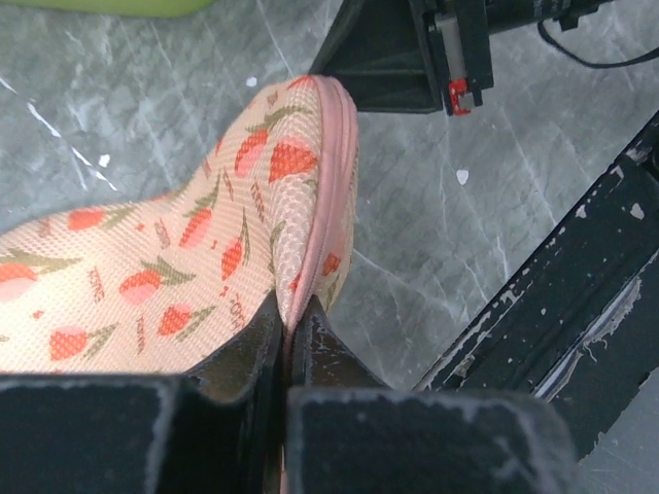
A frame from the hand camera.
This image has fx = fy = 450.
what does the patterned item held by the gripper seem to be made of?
mesh fabric

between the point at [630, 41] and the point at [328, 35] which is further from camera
point at [630, 41]

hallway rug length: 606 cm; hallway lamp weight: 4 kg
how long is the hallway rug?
606 cm

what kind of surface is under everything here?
a grey marble-look surface with pale veins

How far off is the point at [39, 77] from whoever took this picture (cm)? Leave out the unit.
29.0

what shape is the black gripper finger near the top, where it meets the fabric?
roughly triangular, like a wedge

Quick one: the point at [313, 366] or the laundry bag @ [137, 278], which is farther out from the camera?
laundry bag @ [137, 278]

